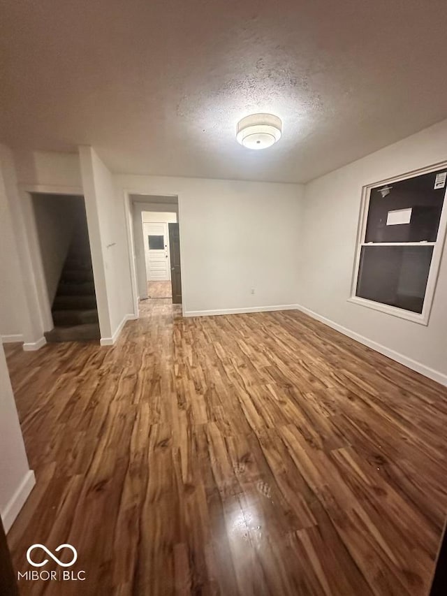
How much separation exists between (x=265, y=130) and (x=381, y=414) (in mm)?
2620

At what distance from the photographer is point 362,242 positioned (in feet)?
10.6

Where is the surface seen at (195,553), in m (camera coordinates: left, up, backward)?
(0.13, -1.13, -1.01)

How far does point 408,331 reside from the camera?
2.59 m

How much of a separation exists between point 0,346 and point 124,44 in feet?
5.91

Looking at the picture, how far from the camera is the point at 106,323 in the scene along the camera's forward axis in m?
3.18

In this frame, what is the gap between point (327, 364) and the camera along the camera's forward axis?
105 inches

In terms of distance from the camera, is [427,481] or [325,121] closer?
[427,481]

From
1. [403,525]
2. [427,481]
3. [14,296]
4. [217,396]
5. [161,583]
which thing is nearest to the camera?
[161,583]

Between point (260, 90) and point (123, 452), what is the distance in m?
2.77

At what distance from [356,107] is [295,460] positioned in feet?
9.11

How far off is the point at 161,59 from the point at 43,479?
266cm

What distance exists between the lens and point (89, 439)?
1624mm

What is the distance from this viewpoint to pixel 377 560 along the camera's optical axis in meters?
0.99

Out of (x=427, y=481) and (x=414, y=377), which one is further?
(x=414, y=377)

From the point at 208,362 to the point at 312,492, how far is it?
5.31 feet

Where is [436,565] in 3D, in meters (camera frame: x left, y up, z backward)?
(-0.50, -0.63, -0.54)

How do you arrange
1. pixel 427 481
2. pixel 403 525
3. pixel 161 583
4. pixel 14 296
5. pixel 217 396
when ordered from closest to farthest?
1. pixel 161 583
2. pixel 403 525
3. pixel 427 481
4. pixel 217 396
5. pixel 14 296

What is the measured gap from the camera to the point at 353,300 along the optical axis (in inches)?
132

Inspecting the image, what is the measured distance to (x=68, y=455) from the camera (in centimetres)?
149

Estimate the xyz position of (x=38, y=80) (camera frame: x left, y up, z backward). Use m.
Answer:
(1.31, 1.54, -1.62)

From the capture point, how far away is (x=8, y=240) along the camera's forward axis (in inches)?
111

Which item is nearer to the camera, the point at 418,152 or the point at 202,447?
the point at 202,447
